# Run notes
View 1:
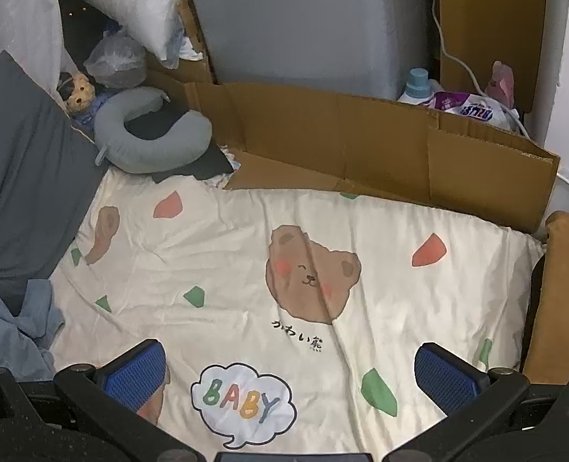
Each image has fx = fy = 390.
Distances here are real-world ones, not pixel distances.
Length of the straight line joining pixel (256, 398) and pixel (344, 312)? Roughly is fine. 209 millimetres
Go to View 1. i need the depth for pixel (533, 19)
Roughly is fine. 658 millimetres
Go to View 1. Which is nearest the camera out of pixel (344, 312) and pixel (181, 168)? pixel (344, 312)
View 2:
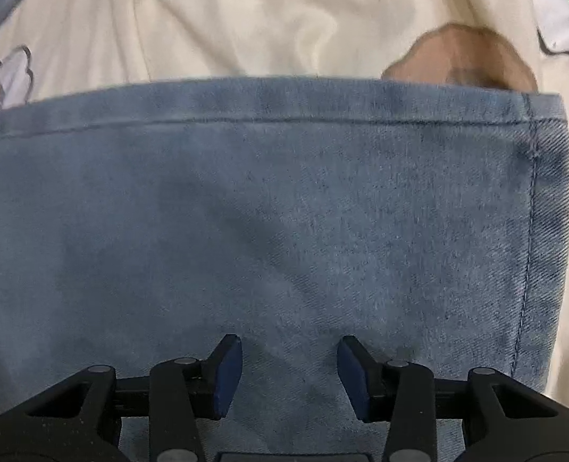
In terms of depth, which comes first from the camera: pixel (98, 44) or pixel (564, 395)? pixel (564, 395)
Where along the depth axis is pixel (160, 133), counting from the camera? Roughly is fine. 185 millimetres
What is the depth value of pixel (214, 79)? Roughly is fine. 179 millimetres
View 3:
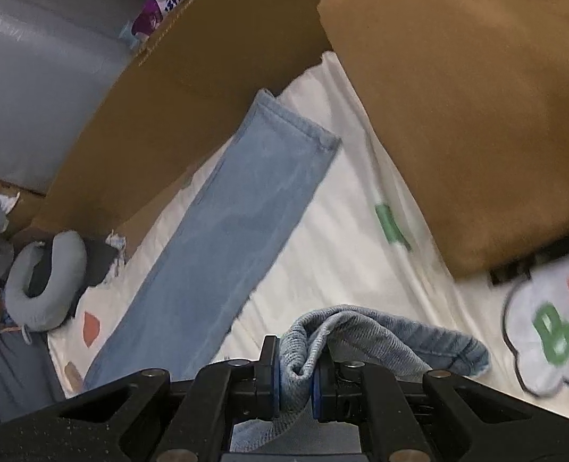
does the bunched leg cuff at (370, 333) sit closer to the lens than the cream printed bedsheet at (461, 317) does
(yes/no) yes
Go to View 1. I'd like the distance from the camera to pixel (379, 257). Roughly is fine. 721 millimetres
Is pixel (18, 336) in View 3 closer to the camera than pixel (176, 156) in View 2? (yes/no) no
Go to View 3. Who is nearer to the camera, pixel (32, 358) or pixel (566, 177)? pixel (566, 177)
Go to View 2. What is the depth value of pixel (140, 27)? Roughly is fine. 212 millimetres
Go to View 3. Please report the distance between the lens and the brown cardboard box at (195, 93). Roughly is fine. 603 millimetres
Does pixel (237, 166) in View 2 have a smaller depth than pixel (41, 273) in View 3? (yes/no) yes
